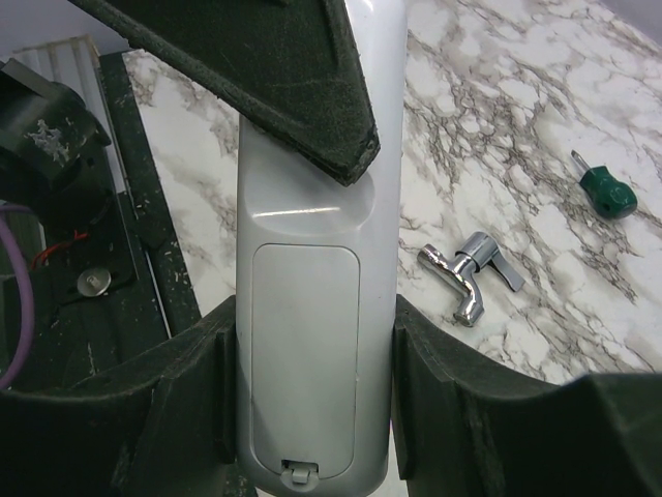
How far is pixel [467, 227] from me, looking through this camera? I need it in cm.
41.6 cm
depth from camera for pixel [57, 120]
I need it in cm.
30.4 cm
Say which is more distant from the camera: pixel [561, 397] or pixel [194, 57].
pixel [194, 57]
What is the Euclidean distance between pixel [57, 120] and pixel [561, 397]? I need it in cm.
36.9 cm
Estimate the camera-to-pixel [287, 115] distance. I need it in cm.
8.6 cm
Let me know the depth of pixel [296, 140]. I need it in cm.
8.7 cm
